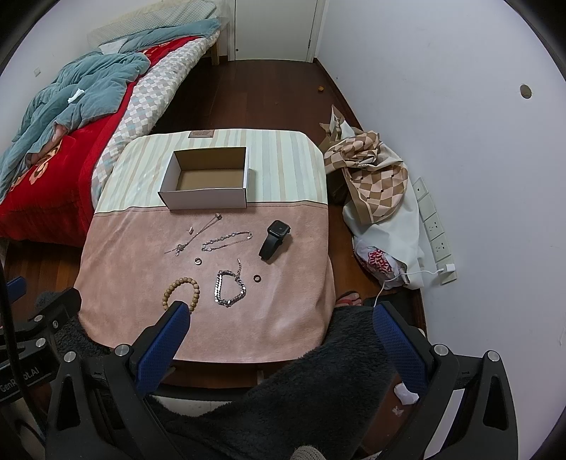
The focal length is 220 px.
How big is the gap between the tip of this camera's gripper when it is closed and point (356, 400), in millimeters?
223

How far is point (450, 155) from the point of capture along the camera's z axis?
0.57 metres

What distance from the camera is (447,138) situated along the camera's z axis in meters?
0.56

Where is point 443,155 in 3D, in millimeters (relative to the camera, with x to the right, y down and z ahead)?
(612, -321, 607)

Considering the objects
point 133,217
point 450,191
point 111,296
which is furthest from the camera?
point 450,191

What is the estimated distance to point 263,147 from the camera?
1.773ft

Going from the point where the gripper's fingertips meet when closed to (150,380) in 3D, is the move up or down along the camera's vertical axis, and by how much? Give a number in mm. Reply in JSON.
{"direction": "down", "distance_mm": 17}

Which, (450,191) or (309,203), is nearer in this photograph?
(309,203)

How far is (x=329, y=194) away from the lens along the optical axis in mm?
980

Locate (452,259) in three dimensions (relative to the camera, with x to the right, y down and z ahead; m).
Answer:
(0.628, 0.069, 0.616)

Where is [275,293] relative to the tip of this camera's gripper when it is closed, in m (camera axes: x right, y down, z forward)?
(-0.011, 0.060, 0.265)

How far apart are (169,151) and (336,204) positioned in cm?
77.6

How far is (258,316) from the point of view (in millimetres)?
373

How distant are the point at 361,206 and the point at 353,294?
342 millimetres

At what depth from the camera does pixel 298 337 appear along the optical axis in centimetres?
36.3

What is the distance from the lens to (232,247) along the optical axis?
42.3 centimetres

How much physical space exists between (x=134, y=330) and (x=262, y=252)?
30.4cm

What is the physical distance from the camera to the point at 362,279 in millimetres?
884

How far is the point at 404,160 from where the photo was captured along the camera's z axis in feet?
2.82

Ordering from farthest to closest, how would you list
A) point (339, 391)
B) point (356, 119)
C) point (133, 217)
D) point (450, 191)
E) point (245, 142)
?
1. point (356, 119)
2. point (450, 191)
3. point (245, 142)
4. point (133, 217)
5. point (339, 391)

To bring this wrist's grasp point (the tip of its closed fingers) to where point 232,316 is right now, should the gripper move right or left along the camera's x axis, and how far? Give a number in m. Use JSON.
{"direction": "left", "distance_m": 0.088}

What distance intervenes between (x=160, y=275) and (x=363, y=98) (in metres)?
1.44

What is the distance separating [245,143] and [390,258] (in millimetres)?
618

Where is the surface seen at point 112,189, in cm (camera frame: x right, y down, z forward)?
(-45.9, -13.9, 45.1)

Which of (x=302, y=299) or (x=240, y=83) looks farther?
(x=240, y=83)

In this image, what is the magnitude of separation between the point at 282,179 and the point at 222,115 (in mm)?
1115
